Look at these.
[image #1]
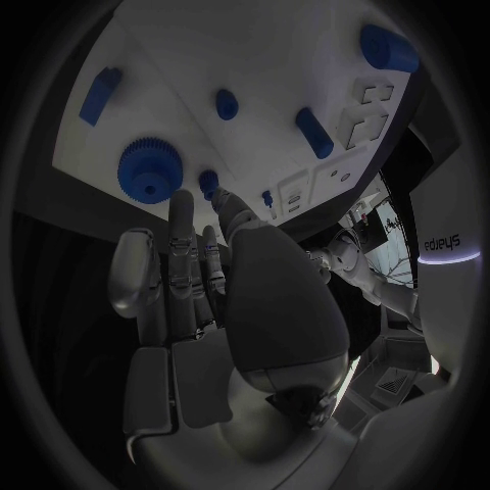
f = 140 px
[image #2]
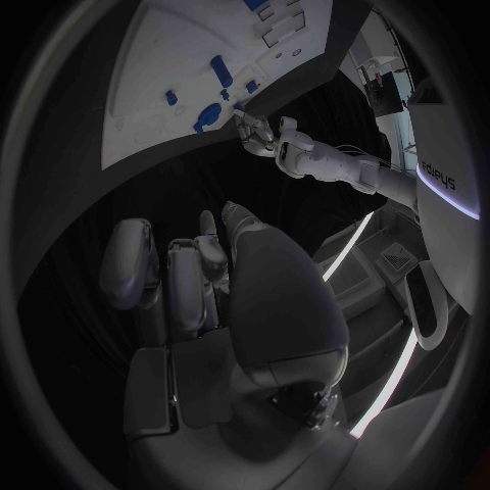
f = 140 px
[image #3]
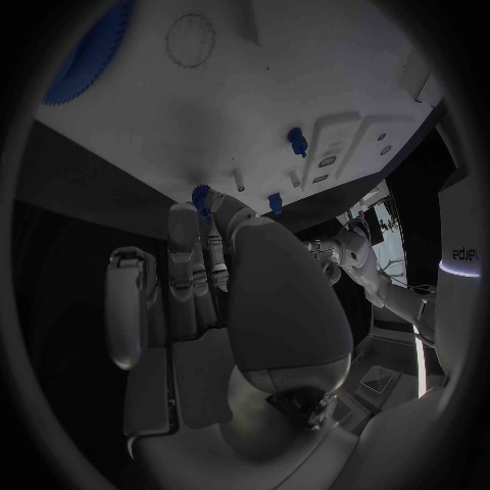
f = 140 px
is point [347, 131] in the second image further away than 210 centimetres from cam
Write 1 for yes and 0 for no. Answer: 0
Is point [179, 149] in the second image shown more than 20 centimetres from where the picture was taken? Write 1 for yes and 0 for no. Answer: 1
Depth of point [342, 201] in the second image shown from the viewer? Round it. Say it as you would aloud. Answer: one hundred nine centimetres
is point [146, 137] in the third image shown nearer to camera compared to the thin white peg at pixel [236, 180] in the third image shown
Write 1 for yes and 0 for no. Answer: 1
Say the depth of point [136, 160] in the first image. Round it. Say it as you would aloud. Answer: eight centimetres
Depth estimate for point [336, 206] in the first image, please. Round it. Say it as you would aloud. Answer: forty centimetres
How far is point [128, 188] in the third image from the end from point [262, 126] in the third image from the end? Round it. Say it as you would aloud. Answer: thirteen centimetres
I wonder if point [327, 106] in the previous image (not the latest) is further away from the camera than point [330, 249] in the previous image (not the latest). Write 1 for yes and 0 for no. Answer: 0
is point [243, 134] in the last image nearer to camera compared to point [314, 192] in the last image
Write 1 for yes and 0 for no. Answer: 1
